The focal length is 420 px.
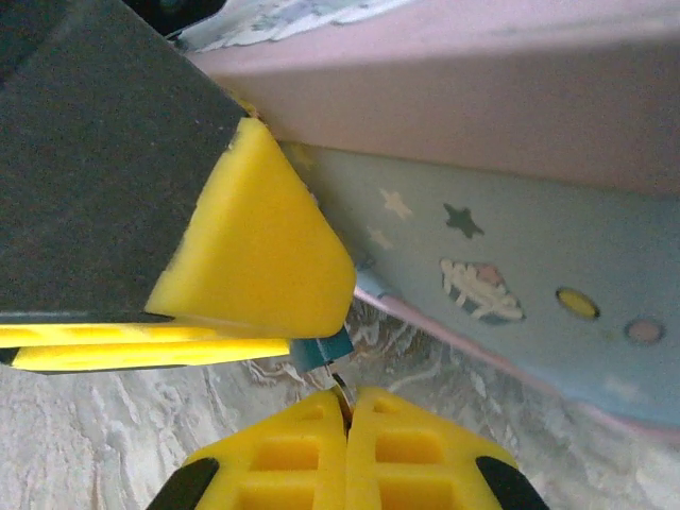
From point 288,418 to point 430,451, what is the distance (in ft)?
0.087

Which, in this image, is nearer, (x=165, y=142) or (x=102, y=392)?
(x=165, y=142)

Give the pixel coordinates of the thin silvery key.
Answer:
(339, 385)

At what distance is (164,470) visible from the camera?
5.93 inches

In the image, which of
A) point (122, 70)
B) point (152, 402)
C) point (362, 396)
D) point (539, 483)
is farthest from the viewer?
point (152, 402)

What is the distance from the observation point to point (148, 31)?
0.063 metres

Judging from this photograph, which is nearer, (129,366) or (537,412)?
(129,366)

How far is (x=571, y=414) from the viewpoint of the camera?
12.1cm

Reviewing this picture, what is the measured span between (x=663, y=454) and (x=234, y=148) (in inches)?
5.22

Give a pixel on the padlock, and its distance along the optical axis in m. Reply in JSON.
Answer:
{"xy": [322, 351], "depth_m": 0.086}

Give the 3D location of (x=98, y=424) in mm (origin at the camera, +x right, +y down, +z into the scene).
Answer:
(-101, 70, 170)

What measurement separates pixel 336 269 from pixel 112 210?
0.133ft

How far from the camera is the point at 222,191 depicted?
6.2 centimetres

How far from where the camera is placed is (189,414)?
0.523ft

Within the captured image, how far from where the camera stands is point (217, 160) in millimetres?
64

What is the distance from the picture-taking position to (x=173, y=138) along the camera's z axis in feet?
0.203

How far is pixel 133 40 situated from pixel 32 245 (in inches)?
1.32

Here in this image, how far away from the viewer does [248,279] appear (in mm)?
65

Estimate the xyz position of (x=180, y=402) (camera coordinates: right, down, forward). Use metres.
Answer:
(-0.064, 0.058, 0.164)
